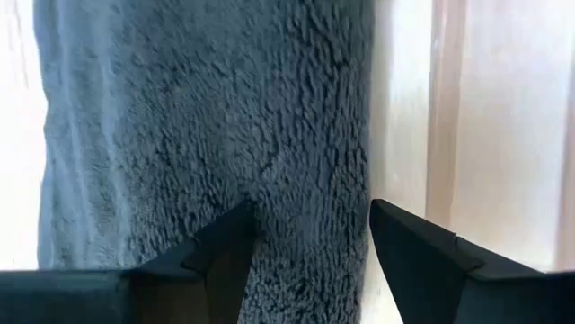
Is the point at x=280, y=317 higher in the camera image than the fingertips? no
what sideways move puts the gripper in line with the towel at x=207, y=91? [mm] left: 44 mm
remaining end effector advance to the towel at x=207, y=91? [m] 0.024 m
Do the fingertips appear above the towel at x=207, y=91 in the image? no
